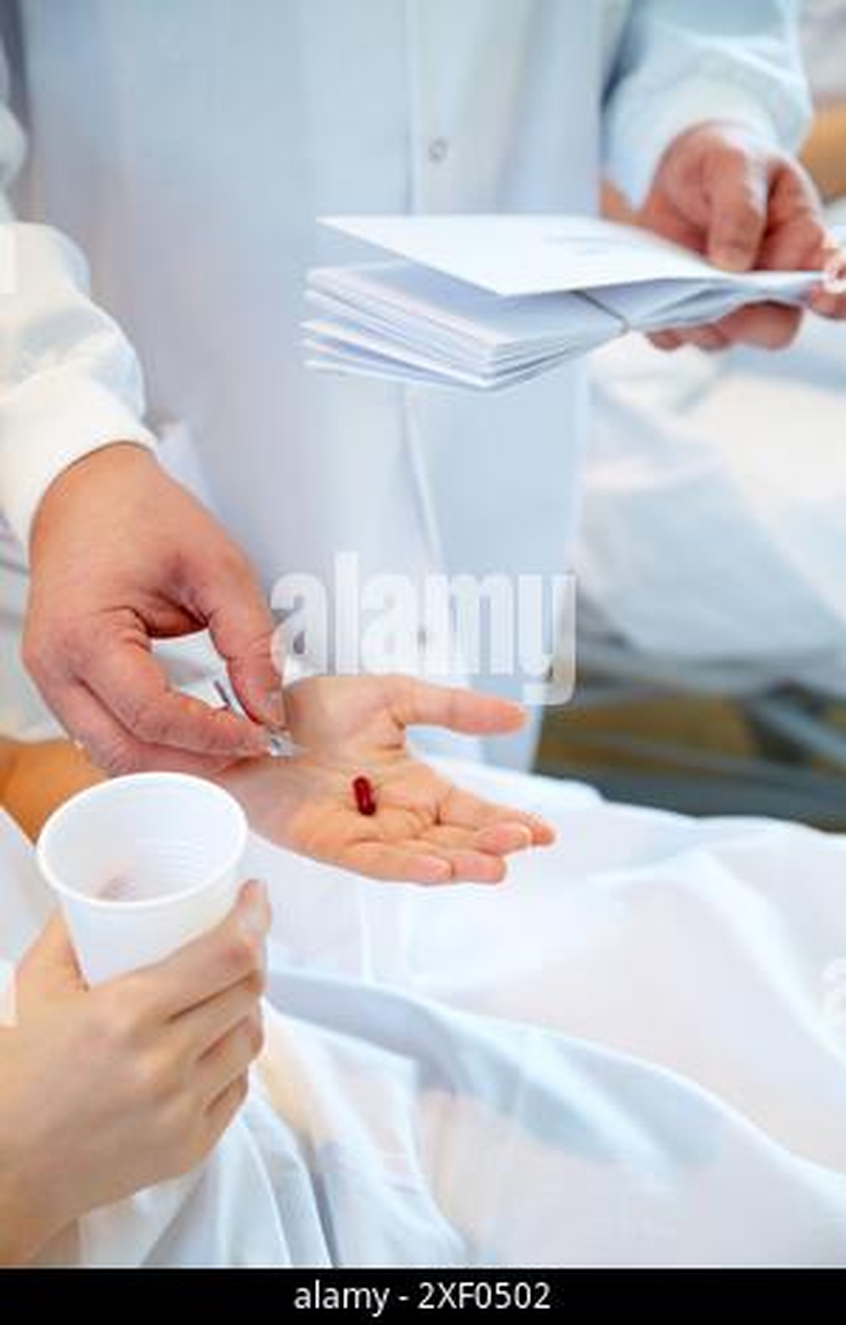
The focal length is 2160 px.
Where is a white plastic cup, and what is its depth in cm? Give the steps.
Position in the image: (142, 866)
Endpoints: (71, 934), (227, 793)
Size in pixels = sqrt((227 - 71)^2 + (934 - 793)^2) = 210 px
Real size ≈ 7.2 cm
Depth = focal length * real size / size in pixels = 2160 * 7.2 / 210 = 74.1 cm
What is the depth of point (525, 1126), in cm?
87.0
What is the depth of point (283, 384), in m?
1.016
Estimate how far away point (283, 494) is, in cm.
102.0
